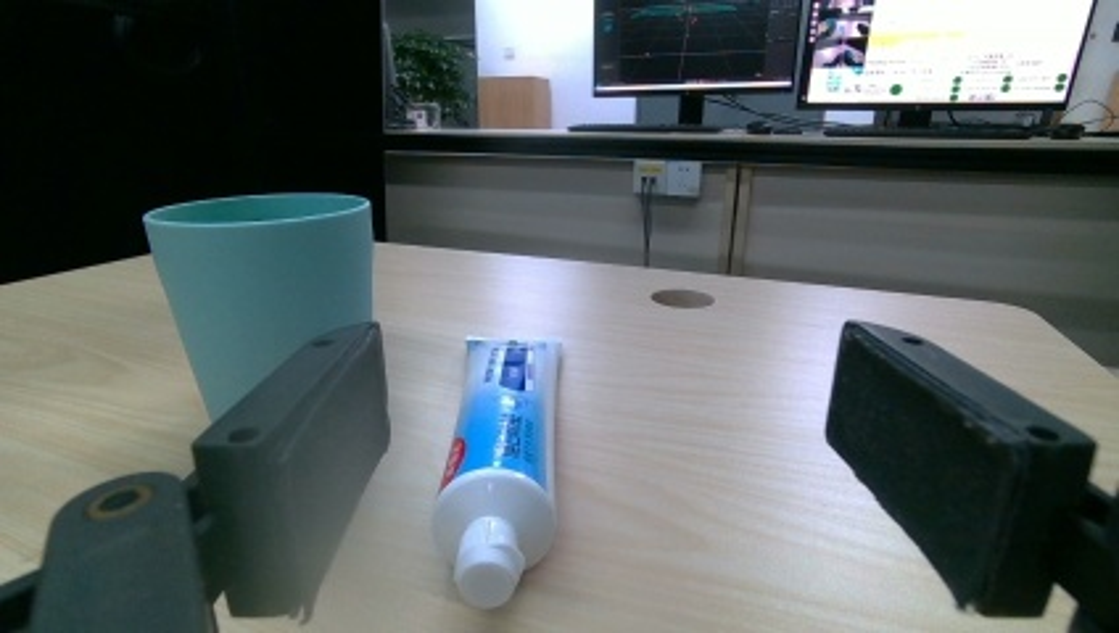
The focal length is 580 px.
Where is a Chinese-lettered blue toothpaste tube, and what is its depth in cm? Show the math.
Position in the image: (494, 502)
Endpoints: (445, 472), (553, 474)
Apparent size = √((553 - 445)² + (474 - 472)²) = 108 px
True size ≈ 3.4 cm
Distance from the camera = focal length · true size / apparent size = 580 · 3.4 / 108 = 18.3 cm
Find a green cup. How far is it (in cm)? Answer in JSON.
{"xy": [262, 257], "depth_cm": 20.7}
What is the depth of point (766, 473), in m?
0.232
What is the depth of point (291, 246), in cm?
21.1
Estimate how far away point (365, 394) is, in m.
0.091
